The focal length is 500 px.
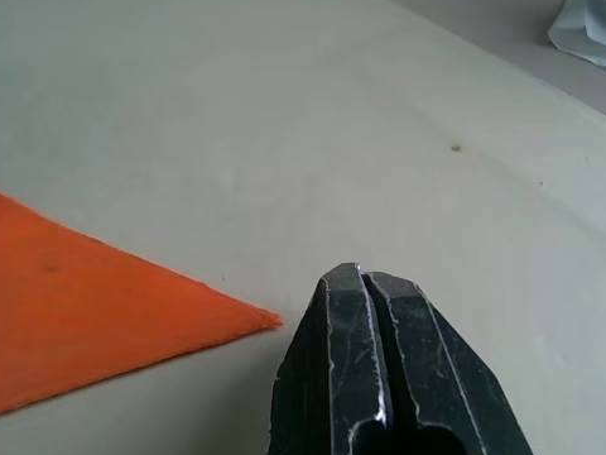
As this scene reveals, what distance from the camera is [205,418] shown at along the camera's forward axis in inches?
3.71

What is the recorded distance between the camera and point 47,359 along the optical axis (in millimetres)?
102

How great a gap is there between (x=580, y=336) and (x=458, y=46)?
0.132 m

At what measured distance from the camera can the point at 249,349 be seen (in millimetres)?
104

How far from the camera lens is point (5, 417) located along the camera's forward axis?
0.309 feet

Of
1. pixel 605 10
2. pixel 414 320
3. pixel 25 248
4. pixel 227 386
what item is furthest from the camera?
pixel 605 10

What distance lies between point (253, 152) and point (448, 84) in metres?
0.081

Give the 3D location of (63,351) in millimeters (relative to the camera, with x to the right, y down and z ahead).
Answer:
(-49, 25, 103)

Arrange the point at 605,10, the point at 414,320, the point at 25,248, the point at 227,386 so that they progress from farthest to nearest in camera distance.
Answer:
the point at 605,10
the point at 25,248
the point at 227,386
the point at 414,320

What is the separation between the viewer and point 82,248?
121 millimetres

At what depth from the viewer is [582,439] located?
93 mm

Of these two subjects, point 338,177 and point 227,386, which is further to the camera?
point 338,177

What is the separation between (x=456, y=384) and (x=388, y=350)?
0.010m

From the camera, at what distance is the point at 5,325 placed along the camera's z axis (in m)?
0.106

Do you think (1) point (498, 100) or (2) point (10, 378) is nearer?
(2) point (10, 378)

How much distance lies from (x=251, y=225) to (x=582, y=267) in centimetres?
8.6

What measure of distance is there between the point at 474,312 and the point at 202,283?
6.2cm

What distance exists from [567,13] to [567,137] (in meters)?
0.090

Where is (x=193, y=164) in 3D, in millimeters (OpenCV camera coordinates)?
(-31, -18, 141)

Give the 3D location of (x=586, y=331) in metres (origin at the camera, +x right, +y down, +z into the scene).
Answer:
(0.065, 0.024, 0.110)

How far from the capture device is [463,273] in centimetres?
11.8

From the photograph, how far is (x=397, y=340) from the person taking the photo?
0.069 meters

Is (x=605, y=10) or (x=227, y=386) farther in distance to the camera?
(x=605, y=10)
